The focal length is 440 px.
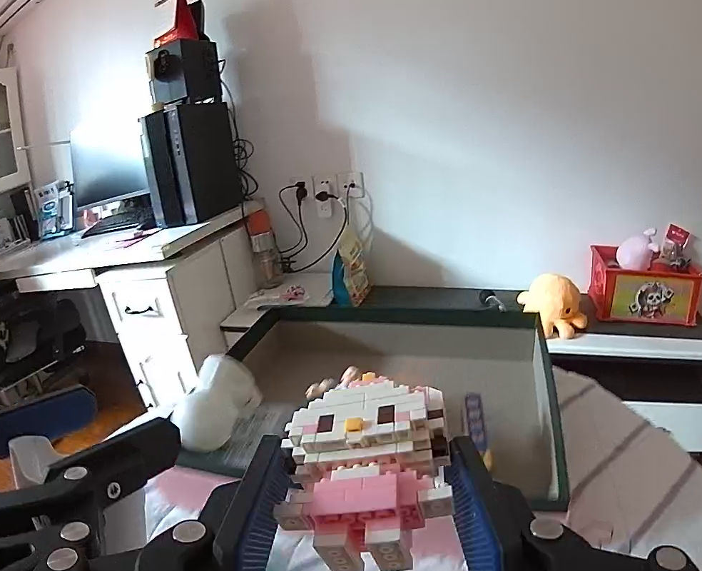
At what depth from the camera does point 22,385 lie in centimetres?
147.0

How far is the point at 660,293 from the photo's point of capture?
98.7 cm

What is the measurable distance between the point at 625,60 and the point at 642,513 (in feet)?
4.184

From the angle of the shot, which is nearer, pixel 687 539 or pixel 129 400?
pixel 687 539

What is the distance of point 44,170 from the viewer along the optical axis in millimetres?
1813

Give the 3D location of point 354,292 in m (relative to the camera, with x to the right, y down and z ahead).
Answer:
(0.012, 0.023, 1.336)

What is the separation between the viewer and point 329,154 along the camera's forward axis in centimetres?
136.6

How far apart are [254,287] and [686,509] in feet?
4.428

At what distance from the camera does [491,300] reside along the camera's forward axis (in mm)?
1204

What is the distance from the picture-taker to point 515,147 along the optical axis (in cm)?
118.3

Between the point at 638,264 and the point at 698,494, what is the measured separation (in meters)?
0.994

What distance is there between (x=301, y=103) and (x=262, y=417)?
1.235m

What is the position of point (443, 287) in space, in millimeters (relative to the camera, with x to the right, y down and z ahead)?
(298, 3, 1404)

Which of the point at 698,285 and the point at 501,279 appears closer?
the point at 698,285

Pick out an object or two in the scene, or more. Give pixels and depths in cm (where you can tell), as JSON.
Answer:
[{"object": "open box", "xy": [547, 422]}, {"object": "monitor", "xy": [108, 186], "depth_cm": 150.0}, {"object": "red toy crate", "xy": [646, 283], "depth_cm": 99.3}]

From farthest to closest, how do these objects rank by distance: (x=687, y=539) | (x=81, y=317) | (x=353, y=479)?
(x=81, y=317) → (x=687, y=539) → (x=353, y=479)

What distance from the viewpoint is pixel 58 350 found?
4.814 feet

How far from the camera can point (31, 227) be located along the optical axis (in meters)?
1.912
